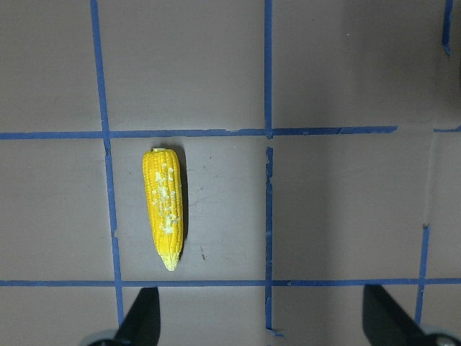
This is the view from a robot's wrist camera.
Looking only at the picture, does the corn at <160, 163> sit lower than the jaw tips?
no

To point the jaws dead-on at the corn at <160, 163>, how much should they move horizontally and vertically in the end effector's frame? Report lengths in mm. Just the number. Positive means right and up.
(-108, 41)

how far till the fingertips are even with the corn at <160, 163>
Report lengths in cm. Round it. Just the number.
29

